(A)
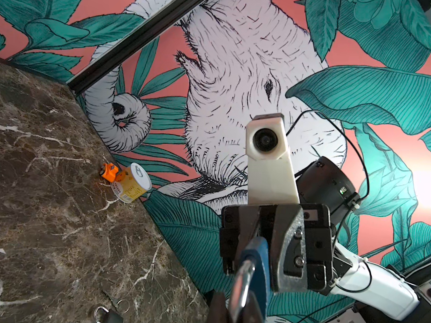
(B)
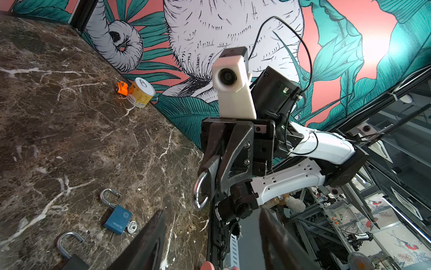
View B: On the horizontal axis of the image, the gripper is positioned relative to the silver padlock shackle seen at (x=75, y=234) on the right.
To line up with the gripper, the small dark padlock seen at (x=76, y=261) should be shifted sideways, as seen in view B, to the right.
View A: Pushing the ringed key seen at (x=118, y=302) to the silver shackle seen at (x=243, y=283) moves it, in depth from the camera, closer
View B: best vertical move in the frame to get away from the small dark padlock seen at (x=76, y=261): up
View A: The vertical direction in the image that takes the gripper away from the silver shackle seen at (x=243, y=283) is down.
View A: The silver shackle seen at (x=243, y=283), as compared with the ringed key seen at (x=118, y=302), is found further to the right in the image.
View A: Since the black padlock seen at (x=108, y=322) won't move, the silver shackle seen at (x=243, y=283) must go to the left in the image to meet it.
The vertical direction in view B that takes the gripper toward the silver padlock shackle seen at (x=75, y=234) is down.
